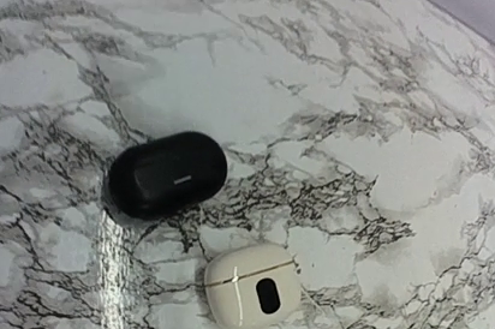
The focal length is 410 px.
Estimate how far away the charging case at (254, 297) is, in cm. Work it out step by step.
Physical span ≈ 4.2 cm
Endpoints: (243, 249), (262, 327)
Apparent span = sqrt((262 - 243)^2 + (327 - 249)^2) = 80 px
Distance = focal length * physical span / apparent span = 410 * 4.2 / 80 = 21.5 cm
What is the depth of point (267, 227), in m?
0.24
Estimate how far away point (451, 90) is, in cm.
42.7
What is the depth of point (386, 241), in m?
0.29
